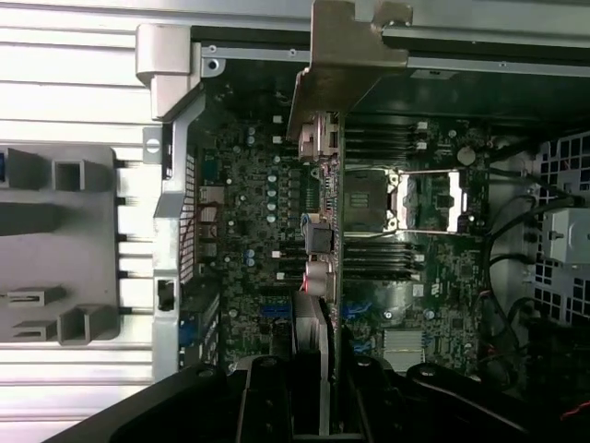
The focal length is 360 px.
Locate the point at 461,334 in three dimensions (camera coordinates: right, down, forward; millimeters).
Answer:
(182, 118, 393)

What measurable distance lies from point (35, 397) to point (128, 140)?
0.975 feet

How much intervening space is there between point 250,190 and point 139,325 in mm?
192

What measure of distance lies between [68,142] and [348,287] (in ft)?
1.10

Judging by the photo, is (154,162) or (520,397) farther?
(520,397)

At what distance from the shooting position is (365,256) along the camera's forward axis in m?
0.38

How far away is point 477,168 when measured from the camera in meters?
0.39

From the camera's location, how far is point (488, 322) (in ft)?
1.30

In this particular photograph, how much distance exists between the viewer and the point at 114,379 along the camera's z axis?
396 millimetres

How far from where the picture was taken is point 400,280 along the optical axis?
38.1 centimetres

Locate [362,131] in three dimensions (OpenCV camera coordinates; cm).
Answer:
(7.1, -9.8, 37.6)

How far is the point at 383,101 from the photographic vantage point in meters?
0.33

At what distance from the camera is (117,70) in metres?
0.38

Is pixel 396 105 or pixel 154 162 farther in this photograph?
pixel 396 105

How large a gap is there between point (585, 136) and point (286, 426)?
0.41 meters

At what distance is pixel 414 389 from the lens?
0.325 ft

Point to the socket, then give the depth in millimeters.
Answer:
(419, 199), 383 millimeters

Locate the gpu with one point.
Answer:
(325, 269)

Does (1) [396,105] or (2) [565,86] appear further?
(1) [396,105]
